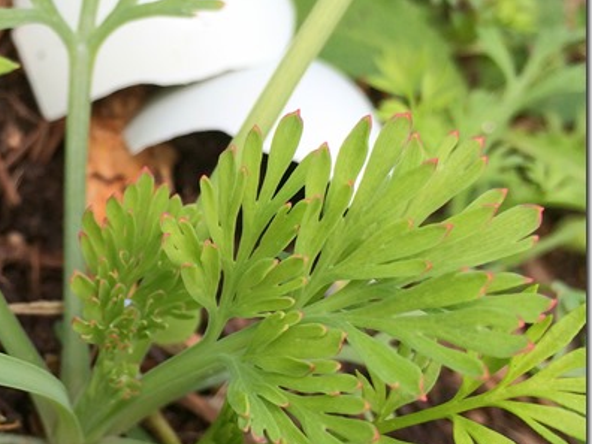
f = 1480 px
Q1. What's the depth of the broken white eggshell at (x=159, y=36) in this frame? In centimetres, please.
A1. The broken white eggshell at (x=159, y=36) sits about 23.9 centimeters away.

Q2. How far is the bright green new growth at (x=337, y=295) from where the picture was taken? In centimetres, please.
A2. The depth is 18.7 centimeters.

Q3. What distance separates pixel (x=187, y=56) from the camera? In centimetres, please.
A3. About 23.9 centimeters from the camera.

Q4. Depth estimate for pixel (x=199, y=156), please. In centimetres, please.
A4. Roughly 25.8 centimeters from the viewpoint.

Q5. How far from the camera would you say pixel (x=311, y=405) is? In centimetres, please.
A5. I'd say 17.9 centimeters.

